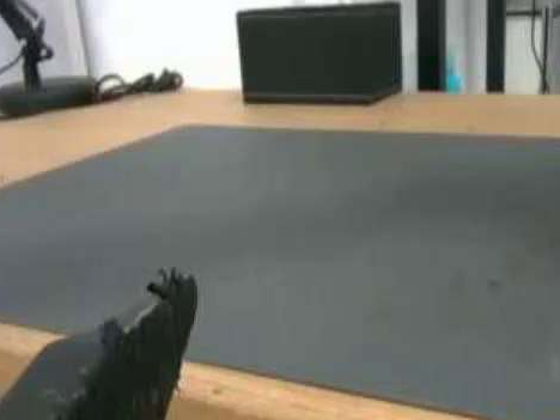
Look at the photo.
### What's nearer the camera in this picture, the point at (202,226) or the point at (427,233)?
It looks like the point at (427,233) is nearer.

### Estimate the distance from the camera to the point at (472,419).
It's 21.2cm away.

### What's the range from the camera to the point at (117,108)?
95.1cm from the camera.

### Relative to the camera, is the point at (225,358) nearer than the point at (93,38)? (yes/no)
Yes

### If I'm looking through this camera, how far away is the point at (346,347)?
The depth is 26.7cm.

### How long would a straight line from the point at (427,233) to the point at (225,358) be?
Looks like 15.1cm.

### how far apart the point at (472,419) and the point at (346,347)
Straight line: 7.1cm.

